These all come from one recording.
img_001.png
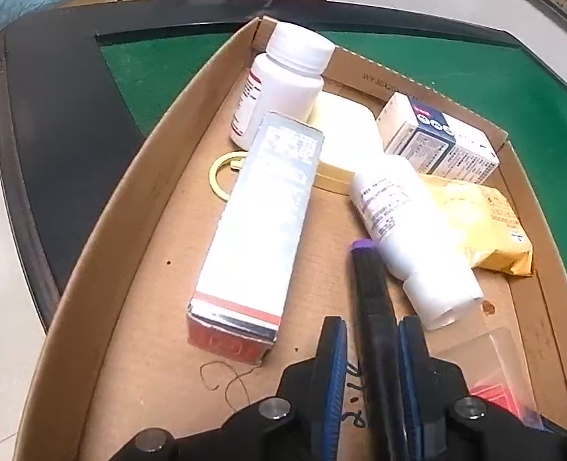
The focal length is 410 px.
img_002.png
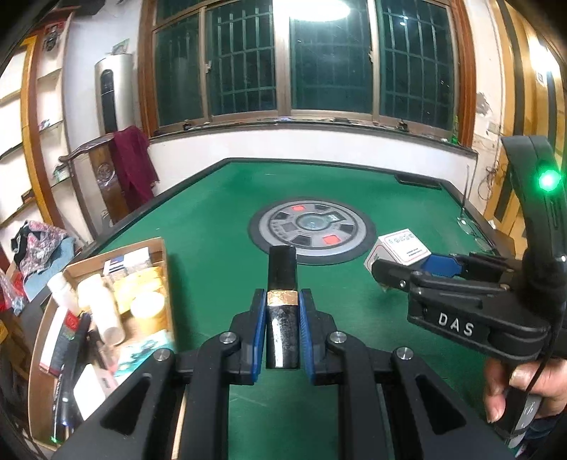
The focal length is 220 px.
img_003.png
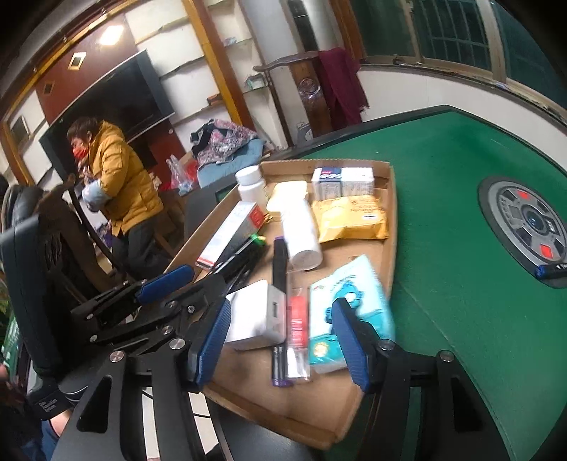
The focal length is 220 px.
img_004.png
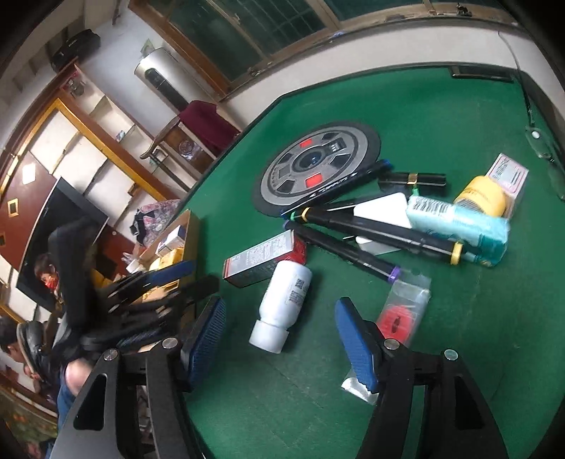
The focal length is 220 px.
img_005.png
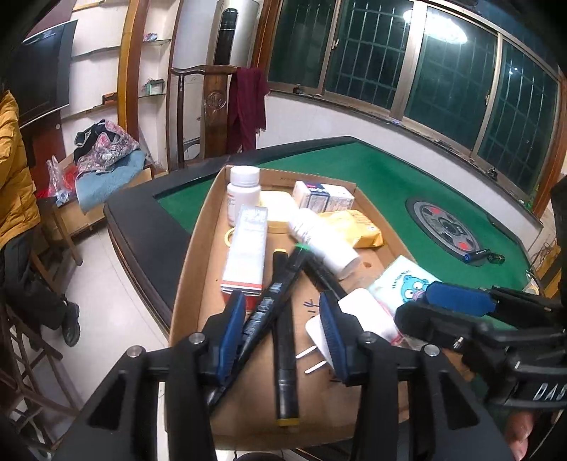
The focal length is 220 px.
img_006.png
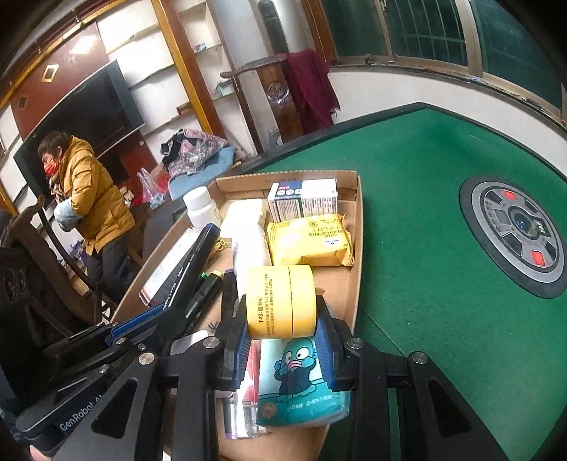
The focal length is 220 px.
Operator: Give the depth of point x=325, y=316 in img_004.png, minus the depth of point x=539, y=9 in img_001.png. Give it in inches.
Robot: -36.4 inches.
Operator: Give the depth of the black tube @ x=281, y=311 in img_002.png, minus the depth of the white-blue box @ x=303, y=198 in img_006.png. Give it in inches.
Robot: -4.7 inches.
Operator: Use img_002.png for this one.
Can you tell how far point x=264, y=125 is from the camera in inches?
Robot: 52.8 inches.
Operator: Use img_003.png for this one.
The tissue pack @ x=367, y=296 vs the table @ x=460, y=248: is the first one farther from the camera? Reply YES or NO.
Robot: NO.
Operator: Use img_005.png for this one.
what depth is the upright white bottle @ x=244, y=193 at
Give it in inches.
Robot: 8.2 inches.
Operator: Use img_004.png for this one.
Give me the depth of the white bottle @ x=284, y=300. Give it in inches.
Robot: 6.9 inches.
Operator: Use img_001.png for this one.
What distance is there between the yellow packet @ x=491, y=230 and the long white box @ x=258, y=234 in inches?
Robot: 5.1 inches.
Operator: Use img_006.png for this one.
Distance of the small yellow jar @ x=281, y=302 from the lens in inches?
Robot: 3.9 inches.
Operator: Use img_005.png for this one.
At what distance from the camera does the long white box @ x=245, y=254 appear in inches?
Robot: 6.3 inches.
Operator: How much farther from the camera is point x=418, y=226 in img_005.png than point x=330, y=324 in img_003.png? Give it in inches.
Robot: 8.4 inches.
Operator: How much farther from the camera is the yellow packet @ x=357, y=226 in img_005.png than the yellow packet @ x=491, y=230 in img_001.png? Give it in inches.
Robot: 1.6 inches.
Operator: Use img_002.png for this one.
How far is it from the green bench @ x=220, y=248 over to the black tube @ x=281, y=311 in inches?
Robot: 10.2 inches.
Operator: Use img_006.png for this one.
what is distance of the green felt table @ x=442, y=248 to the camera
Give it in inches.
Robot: 7.0 inches.
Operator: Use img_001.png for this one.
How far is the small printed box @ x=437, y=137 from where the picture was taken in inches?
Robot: 8.7 inches.
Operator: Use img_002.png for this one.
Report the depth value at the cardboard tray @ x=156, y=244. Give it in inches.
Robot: 11.6 inches.
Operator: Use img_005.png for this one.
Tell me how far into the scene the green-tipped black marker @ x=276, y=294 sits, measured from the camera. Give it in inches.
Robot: 5.7 inches.
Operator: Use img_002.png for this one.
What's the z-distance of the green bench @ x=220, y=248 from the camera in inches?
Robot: 13.4 inches.
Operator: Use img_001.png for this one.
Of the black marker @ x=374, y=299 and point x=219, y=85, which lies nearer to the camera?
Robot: The black marker @ x=374, y=299.
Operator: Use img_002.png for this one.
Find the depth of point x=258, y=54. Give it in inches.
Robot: 47.5 inches.
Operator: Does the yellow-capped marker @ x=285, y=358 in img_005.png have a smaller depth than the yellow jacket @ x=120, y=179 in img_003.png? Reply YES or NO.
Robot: YES.
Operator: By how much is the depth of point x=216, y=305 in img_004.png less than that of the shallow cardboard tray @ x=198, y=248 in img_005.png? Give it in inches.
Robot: 2.5 inches.
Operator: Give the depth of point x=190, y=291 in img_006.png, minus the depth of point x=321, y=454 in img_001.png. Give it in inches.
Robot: 2.8 inches.
